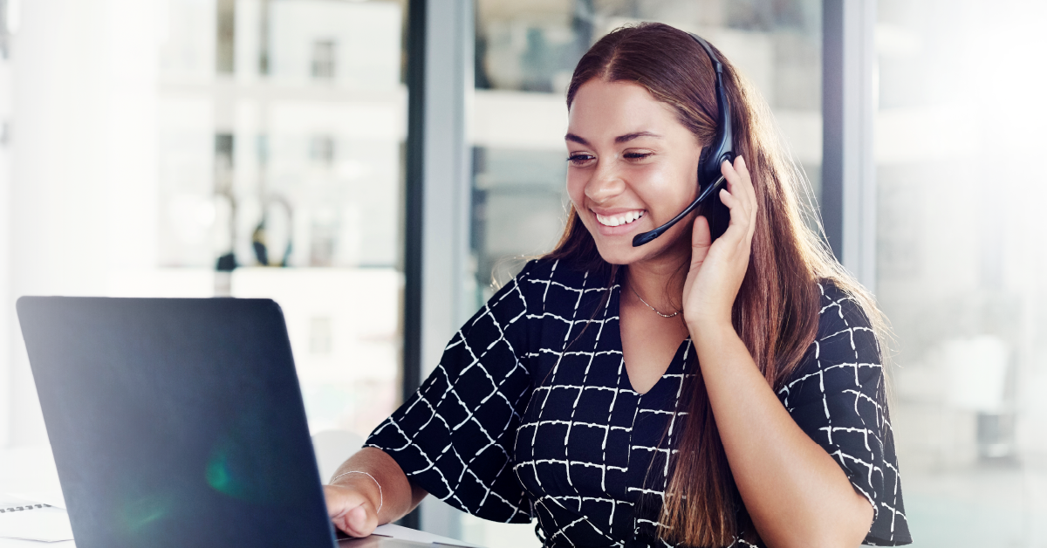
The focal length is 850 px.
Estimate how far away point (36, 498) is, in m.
1.190
